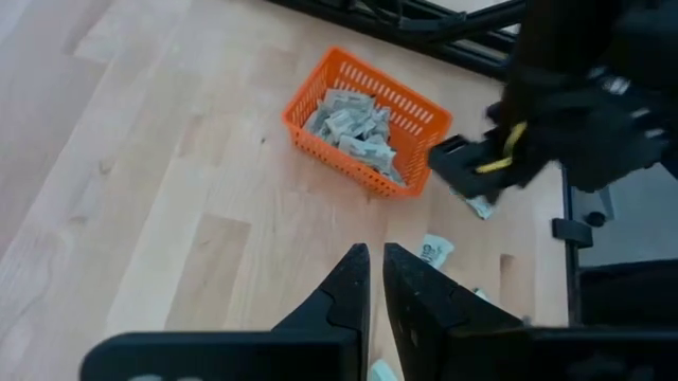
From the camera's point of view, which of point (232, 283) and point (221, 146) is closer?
point (232, 283)

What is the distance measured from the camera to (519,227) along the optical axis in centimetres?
42.1

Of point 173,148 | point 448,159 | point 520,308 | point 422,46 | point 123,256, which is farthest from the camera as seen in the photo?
point 422,46

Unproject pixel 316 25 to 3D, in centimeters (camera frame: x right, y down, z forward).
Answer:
(-3.3, -22.0, 44.6)

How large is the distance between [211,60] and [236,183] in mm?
155

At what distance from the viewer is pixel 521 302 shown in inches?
15.29

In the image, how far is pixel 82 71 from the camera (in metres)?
0.354

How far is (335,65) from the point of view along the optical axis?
380 millimetres

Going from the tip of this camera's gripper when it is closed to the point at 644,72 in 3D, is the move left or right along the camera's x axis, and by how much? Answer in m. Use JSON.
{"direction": "right", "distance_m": 0.153}

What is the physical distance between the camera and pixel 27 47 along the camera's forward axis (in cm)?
34.8

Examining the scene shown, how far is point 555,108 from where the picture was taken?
23.5 cm

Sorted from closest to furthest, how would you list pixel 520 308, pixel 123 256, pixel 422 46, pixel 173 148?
1. pixel 123 256
2. pixel 173 148
3. pixel 520 308
4. pixel 422 46

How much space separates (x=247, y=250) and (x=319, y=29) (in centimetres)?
29.8

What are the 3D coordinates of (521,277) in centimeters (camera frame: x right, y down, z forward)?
(21.1, 9.8, 39.9)

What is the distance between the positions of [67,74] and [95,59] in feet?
0.103

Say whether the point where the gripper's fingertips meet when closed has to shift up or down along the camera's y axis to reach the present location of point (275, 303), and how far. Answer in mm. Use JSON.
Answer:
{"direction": "down", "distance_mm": 86}

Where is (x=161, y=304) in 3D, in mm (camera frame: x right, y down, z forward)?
(-162, 99, 305)

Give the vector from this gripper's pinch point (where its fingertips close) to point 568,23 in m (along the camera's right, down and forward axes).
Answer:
(0.127, -0.123, 0.096)

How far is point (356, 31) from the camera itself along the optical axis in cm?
45.7

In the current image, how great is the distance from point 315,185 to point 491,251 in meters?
0.219

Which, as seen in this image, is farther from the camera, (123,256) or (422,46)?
(422,46)

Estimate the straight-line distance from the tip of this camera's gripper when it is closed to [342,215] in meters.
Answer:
0.262

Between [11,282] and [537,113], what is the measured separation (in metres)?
0.441

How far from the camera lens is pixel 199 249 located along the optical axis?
32.7cm

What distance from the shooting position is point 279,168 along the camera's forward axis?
1.220ft

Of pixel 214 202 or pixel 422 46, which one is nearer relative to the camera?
pixel 214 202

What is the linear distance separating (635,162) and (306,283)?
0.911 ft
